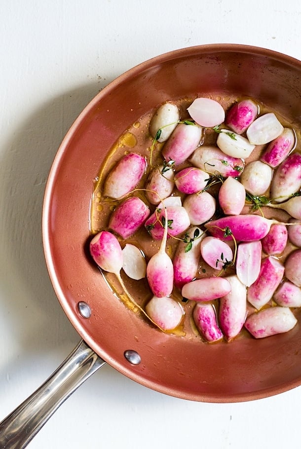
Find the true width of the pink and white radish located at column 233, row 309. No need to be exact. 2 cm.
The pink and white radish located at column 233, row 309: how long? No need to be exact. 5 cm.
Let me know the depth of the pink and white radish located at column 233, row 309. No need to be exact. 51 cm.
